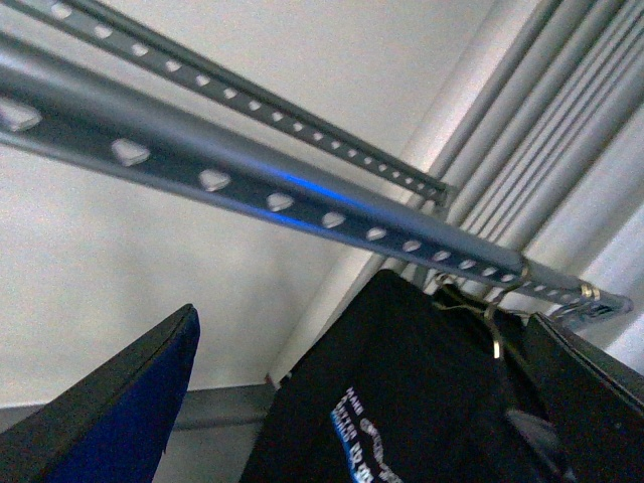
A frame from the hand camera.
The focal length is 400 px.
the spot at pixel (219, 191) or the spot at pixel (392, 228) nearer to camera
the spot at pixel (219, 191)
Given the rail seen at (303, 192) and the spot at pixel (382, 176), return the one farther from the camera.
the spot at pixel (382, 176)
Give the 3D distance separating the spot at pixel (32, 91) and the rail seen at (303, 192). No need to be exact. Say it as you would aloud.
sixteen centimetres
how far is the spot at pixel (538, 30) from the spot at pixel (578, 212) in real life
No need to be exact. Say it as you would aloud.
fifty-two centimetres
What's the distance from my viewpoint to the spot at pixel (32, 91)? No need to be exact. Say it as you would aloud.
nineteen centimetres
